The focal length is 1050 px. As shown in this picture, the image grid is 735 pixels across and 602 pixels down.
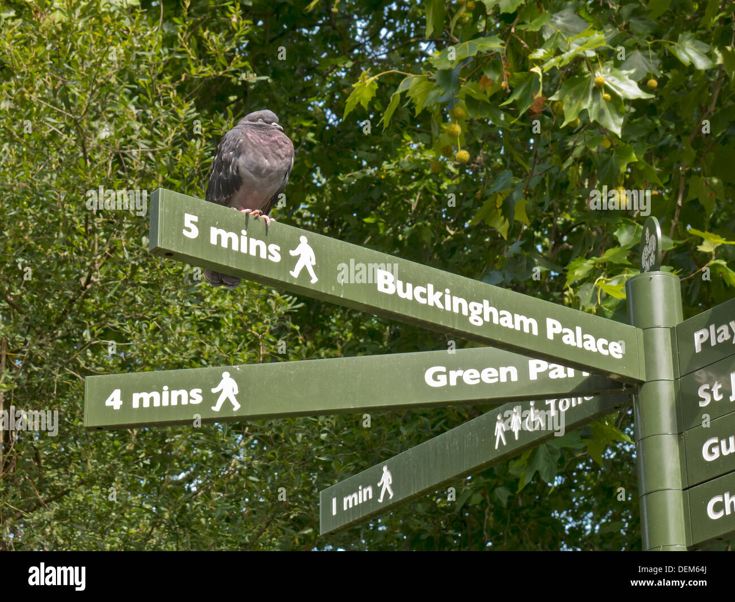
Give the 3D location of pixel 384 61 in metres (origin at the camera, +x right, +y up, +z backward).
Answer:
(0.13, 1.88, -8.27)

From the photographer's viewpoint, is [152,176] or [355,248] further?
[152,176]

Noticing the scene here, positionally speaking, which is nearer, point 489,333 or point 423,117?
point 489,333

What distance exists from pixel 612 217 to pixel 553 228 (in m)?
1.05

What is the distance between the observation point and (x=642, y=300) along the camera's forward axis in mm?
2867

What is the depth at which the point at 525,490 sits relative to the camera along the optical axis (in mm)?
7426

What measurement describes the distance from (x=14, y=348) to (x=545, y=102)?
3.45 metres

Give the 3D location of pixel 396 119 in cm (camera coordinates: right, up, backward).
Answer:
(22, 139, -808)

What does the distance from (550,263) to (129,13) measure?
317cm

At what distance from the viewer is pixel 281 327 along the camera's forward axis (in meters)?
7.85

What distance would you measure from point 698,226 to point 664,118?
76 cm

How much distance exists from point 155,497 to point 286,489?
83 centimetres

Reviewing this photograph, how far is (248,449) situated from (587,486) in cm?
298

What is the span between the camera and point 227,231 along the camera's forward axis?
8.34 ft

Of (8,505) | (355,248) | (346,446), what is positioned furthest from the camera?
(346,446)

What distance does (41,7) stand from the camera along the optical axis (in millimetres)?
6445

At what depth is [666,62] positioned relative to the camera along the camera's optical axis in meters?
5.48

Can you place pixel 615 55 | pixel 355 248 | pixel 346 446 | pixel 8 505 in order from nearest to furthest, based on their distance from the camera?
pixel 355 248 < pixel 615 55 < pixel 8 505 < pixel 346 446

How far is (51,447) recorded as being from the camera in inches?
240

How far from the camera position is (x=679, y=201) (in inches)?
198

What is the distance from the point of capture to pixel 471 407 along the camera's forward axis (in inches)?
274

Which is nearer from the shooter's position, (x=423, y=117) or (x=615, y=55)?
(x=615, y=55)

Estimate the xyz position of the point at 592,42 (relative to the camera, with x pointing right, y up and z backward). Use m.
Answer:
(0.86, 0.99, -4.04)
